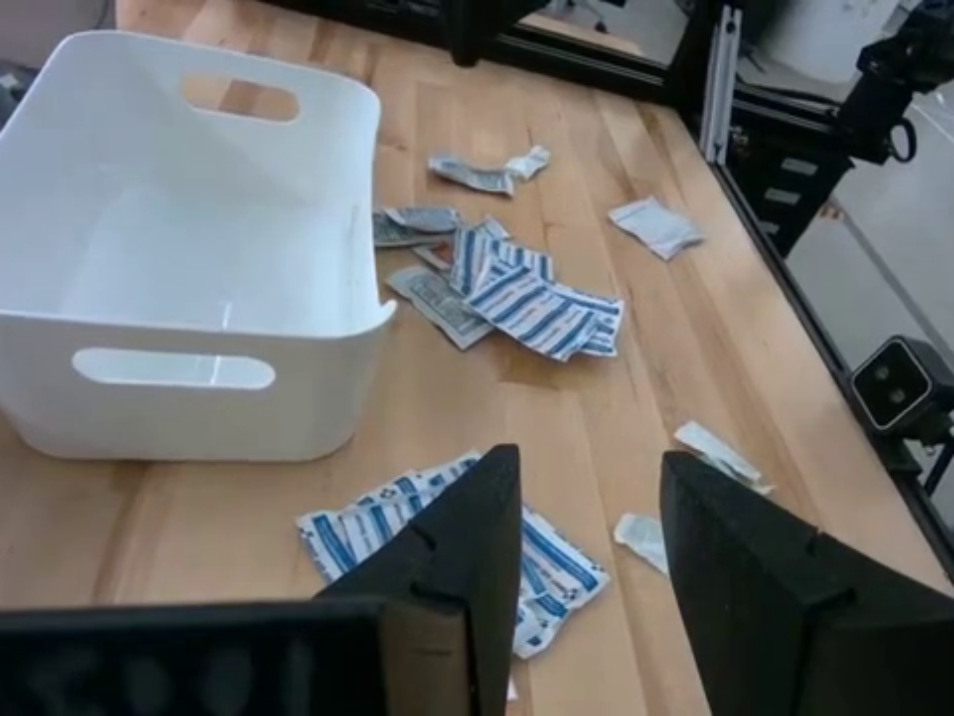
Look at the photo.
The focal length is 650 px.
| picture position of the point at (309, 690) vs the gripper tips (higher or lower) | Lower. |
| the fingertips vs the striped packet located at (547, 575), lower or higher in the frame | Higher. |
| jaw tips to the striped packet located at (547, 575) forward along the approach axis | 4.6 inches. |
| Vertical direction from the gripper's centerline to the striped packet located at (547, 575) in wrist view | Down. |
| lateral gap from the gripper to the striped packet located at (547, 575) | 0.3 inches left. |
